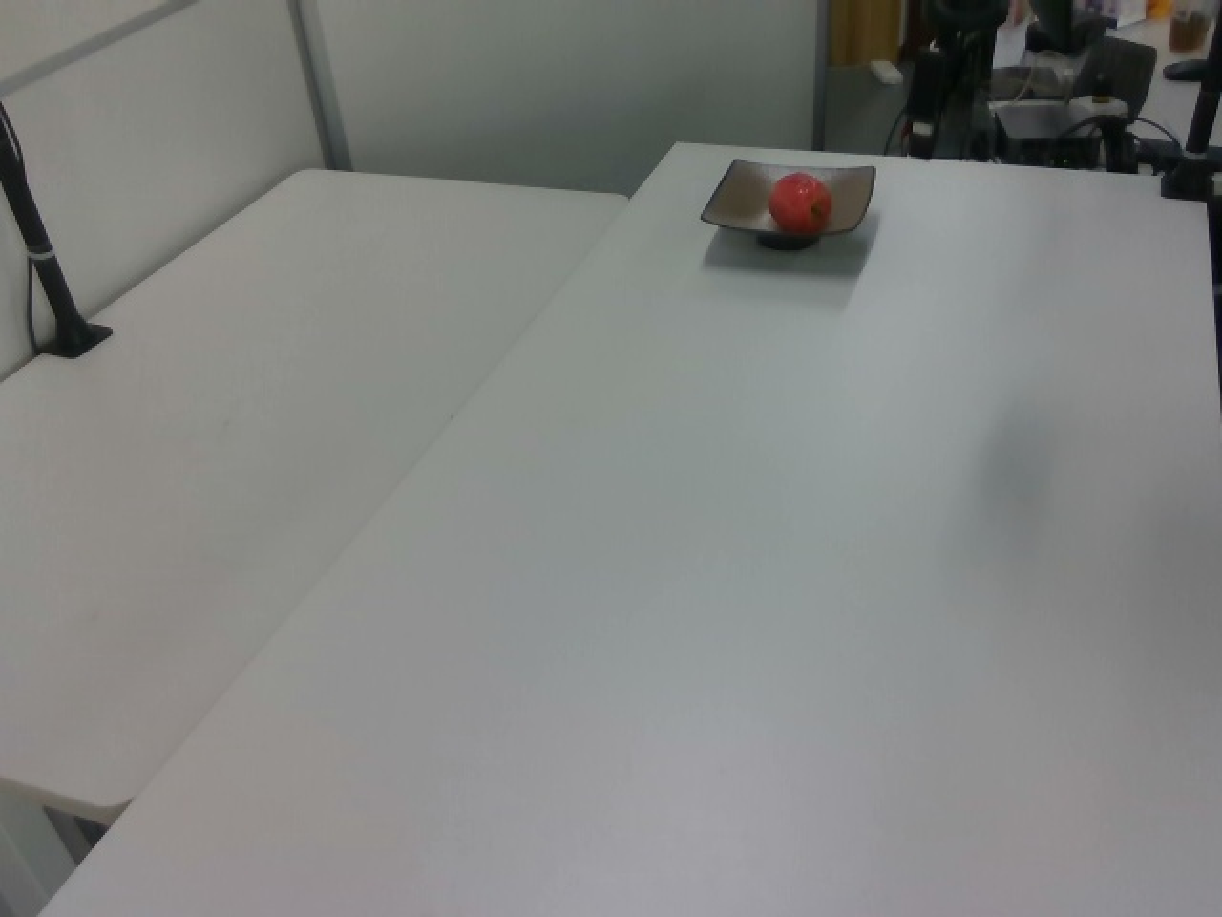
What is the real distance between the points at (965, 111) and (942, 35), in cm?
12.2
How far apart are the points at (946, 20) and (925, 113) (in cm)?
8.0
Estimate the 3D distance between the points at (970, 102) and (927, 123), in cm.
10.2
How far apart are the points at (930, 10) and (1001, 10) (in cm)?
5.9
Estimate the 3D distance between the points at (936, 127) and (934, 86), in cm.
4.8
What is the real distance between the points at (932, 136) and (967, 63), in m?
0.07
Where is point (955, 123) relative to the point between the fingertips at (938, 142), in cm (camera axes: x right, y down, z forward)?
2.4, -2.6, 2.7
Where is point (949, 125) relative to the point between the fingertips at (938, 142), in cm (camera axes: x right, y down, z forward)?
2.0, -2.5, 3.1
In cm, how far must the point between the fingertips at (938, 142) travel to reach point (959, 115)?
4.6
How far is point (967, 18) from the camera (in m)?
1.01
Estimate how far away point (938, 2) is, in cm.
101.4
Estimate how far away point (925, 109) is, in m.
1.03
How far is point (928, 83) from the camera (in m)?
1.02
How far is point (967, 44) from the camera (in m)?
1.04
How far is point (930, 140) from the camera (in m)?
1.06
